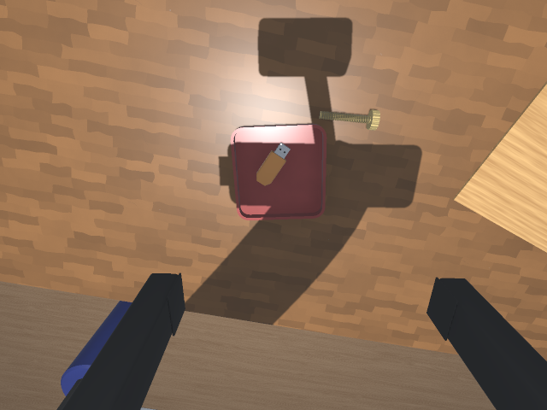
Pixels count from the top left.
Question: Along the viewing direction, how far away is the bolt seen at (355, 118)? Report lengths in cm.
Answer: 28.9 cm.

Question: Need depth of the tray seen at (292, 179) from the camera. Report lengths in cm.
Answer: 32.3 cm.

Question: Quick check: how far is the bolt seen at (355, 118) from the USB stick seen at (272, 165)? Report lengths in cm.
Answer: 9.4 cm.

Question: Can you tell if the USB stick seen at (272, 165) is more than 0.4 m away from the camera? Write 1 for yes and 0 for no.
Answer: 0

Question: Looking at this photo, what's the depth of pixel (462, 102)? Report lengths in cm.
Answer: 29.4 cm.

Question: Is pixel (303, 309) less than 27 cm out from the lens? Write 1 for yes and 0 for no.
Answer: 0

